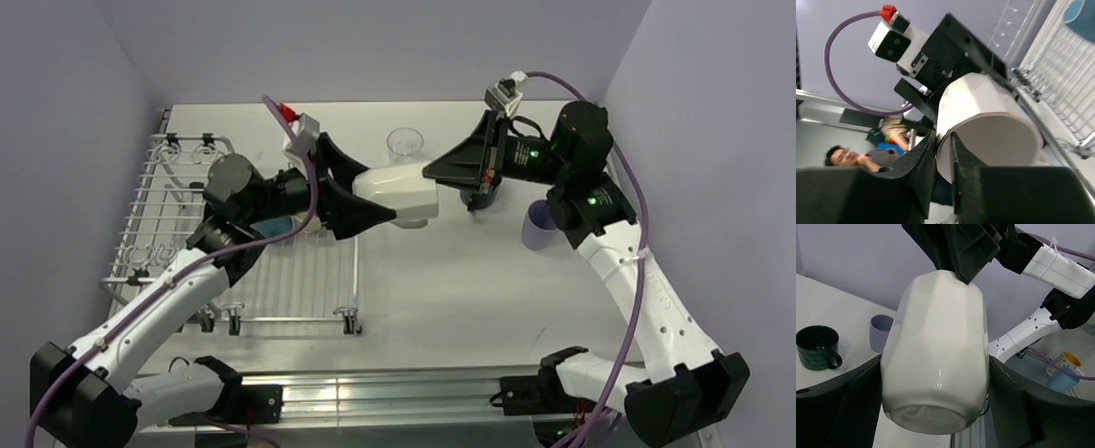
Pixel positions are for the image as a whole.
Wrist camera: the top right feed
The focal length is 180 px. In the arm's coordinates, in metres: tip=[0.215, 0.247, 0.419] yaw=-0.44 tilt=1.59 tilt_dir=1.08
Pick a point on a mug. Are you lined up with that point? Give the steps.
Mug: pixel (992, 125)
Spot straight below the gripper: (1013, 147)
Offset right in the image: about -0.005 m
Offset up in the image: about 0.024 m
Image right, in the arm's axes = (cos(yaw), sin(yaw)) = (cos(-0.44), sin(-0.44)) = (0.905, -0.426)
Image up, in the arm's axes = (-sin(yaw), cos(yaw)) = (0.426, 0.905)
Move = offset right * image right + offset up * image up = -0.005 * (0.905, -0.426) + 0.024 * (0.426, 0.905) = (0.006, 0.024) m
Target = tip + move = (0.215, 0.247) + (0.006, 0.024) = (0.221, 0.271) m
Length of the move = sqrt(0.006^2 + 0.024^2) = 0.025 m
Lined up (within 0.02 m)? 0.025 >= 0.02, so no
